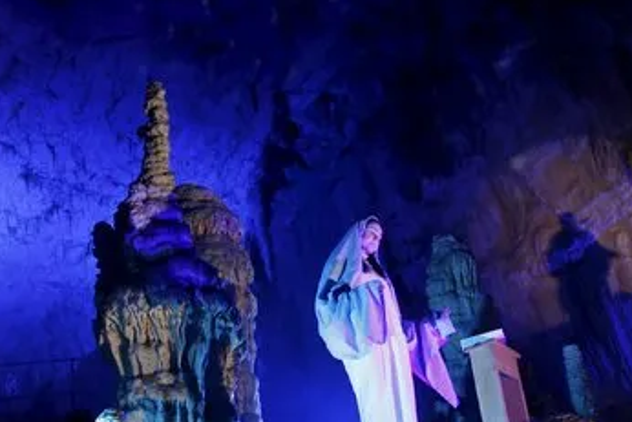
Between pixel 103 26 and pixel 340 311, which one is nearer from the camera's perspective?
pixel 340 311

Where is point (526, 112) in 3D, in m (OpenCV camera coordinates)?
(4.81, -2.23, 17.03)

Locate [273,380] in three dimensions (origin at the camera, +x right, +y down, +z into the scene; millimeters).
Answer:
(-1370, 5417, 22629)

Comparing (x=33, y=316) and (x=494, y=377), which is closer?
(x=494, y=377)

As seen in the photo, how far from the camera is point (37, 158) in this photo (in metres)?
18.2

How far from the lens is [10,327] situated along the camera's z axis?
68.3 feet

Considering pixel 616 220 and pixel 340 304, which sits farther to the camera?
pixel 616 220

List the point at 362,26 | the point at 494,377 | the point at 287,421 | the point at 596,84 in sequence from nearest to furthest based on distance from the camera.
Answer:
the point at 494,377, the point at 596,84, the point at 362,26, the point at 287,421

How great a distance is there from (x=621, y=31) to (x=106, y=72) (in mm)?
11312

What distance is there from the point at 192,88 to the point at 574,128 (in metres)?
9.15

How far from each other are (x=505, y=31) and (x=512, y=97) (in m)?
1.49

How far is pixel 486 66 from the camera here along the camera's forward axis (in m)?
17.6

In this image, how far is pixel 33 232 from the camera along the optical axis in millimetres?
19430

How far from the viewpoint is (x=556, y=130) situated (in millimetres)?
16430

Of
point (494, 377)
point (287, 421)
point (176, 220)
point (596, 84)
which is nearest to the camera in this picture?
point (494, 377)

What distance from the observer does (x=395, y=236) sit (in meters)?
20.3

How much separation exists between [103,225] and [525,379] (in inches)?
313

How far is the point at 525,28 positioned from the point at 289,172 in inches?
307

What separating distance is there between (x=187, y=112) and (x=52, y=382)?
8.93 metres

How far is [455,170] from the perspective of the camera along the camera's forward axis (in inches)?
740

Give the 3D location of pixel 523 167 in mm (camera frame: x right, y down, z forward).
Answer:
(4804, -991, 17175)

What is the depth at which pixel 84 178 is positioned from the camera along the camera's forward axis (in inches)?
747

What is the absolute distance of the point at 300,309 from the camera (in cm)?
2204
